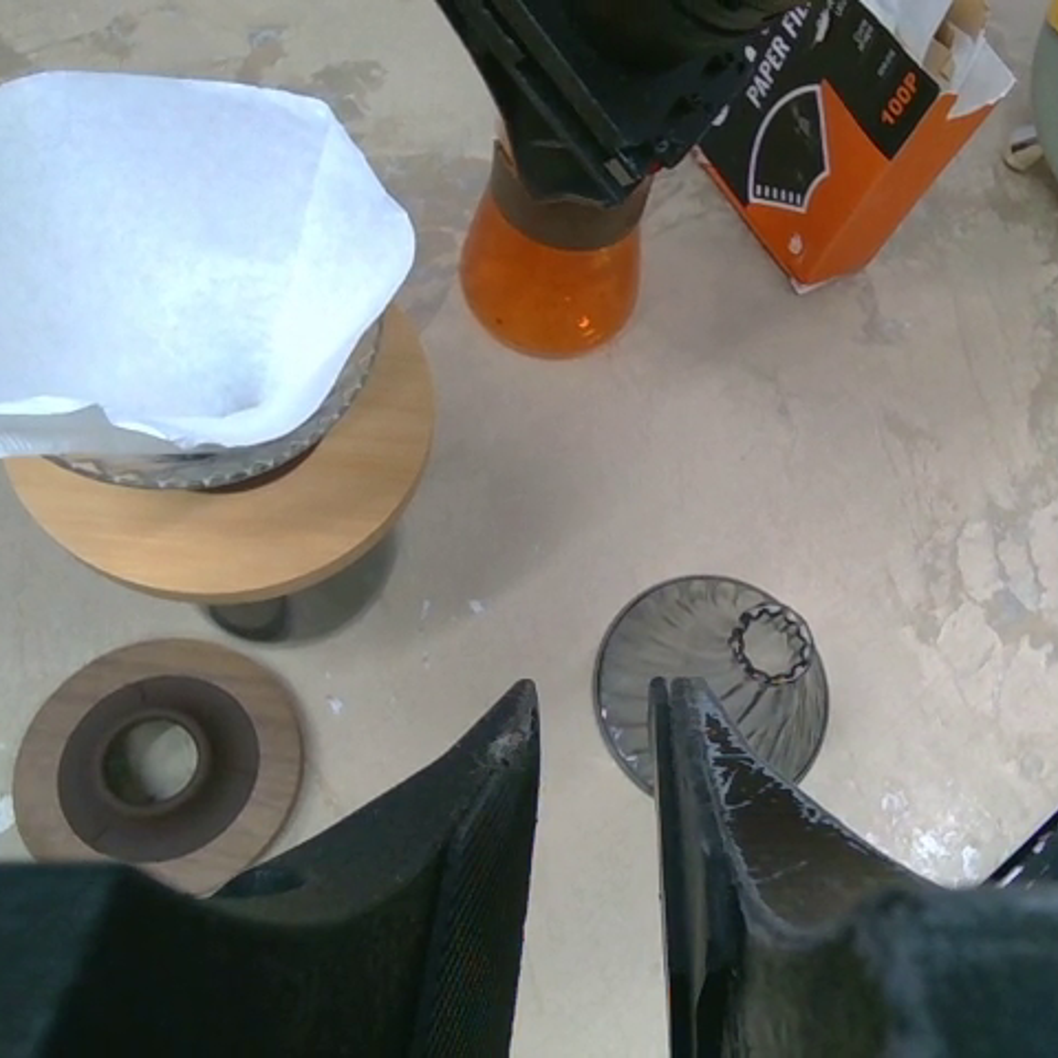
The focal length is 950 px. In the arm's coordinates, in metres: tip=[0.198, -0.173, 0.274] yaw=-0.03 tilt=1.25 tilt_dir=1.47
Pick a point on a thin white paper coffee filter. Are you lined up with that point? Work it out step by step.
Thin white paper coffee filter: pixel (146, 243)
Going straight down, the gripper lands at: (505, 850)
Error right in the picture ≈ -0.111 m
Error up in the picture ≈ 0.126 m
Picture right, in the arm's axes = (cos(yaw), sin(yaw)) = (cos(-0.03), sin(-0.03)) = (1.000, -0.030)
Picture up, in the arm's axes = (-sin(yaw), cos(yaw)) = (0.030, 1.000)
Move = error right * picture right + error up * picture up = -0.111 * (1.000, -0.030) + 0.126 * (0.030, 1.000) = (-0.107, 0.129) m
Goal = tip + move = (0.198, -0.173) + (-0.107, 0.129) = (0.091, -0.044) m
Distance to move = sqrt((-0.107)^2 + 0.129^2) = 0.168 m
Lined up (within 0.02 m)? 0.168 >= 0.02, so no
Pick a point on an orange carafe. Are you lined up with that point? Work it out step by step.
Orange carafe: pixel (549, 252)
Going straight down, the gripper lands at: (505, 850)
Error right in the picture ≈ -0.002 m
Error up in the picture ≈ 0.239 m
Picture right, in the arm's axes = (cos(yaw), sin(yaw)) = (cos(-0.03), sin(-0.03)) = (1.000, -0.030)
Picture up, in the arm's axes = (-sin(yaw), cos(yaw)) = (0.030, 1.000)
Move = error right * picture right + error up * picture up = -0.002 * (1.000, -0.030) + 0.239 * (0.030, 1.000) = (0.005, 0.239) m
Goal = tip + move = (0.198, -0.173) + (0.005, 0.239) = (0.203, 0.066) m
Distance to move = sqrt(0.005^2 + 0.239^2) = 0.239 m
Lined up (within 0.02 m)? 0.239 >= 0.02, so no
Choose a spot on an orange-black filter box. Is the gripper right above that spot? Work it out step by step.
Orange-black filter box: pixel (834, 142)
Going straight down, the gripper lands at: (505, 850)
Error right in the picture ≈ 0.131 m
Error up in the picture ≈ 0.323 m
Picture right, in the arm's axes = (cos(yaw), sin(yaw)) = (cos(-0.03), sin(-0.03)) = (1.000, -0.030)
Picture up, in the arm's axes = (-sin(yaw), cos(yaw)) = (0.030, 1.000)
Move = error right * picture right + error up * picture up = 0.131 * (1.000, -0.030) + 0.323 * (0.030, 1.000) = (0.141, 0.319) m
Goal = tip + move = (0.198, -0.173) + (0.141, 0.319) = (0.339, 0.146) m
Distance to move = sqrt(0.141^2 + 0.319^2) = 0.349 m
Lined up (within 0.02 m)? 0.349 >= 0.02, so no
